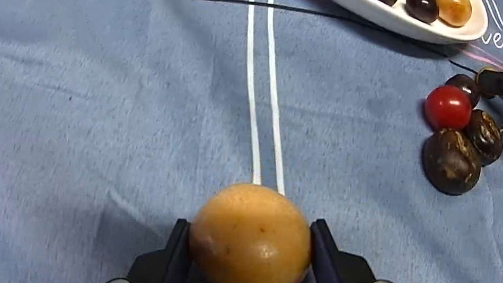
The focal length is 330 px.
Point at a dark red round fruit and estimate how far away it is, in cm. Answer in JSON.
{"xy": [448, 106], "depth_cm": 18.1}
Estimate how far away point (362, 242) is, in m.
0.148
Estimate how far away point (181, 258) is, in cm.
10.2
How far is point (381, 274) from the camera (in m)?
0.142
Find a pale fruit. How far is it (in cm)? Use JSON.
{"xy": [250, 243], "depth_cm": 10.2}
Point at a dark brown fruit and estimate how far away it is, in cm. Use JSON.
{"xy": [451, 159], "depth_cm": 16.3}
